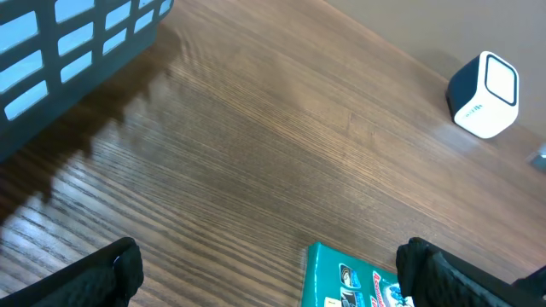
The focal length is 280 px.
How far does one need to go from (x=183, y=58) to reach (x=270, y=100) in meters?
0.100

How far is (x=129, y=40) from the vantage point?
0.713 feet

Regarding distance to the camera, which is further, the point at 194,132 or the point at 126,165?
the point at 194,132

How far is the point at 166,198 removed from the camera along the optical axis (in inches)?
7.98

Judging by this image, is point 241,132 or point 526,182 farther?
point 526,182

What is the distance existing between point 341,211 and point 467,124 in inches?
13.93

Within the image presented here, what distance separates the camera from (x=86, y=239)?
16.9 cm

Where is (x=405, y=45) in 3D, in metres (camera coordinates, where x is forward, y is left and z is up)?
(0.555, -0.266, 0.220)

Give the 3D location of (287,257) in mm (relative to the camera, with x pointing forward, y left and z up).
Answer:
(218, -11, -81)

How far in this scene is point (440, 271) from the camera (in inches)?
2.99

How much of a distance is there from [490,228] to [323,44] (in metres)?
0.343

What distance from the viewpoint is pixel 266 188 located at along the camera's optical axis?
24.4cm

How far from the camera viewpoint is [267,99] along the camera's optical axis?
12.04 inches

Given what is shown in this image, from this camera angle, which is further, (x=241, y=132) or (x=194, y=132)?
(x=241, y=132)

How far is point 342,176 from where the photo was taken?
291 mm

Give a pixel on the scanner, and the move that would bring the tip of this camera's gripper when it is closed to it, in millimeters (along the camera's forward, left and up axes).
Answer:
[483, 94], offset (342, -335, 130)

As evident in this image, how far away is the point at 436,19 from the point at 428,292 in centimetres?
57.7

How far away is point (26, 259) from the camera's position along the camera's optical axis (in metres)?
0.152
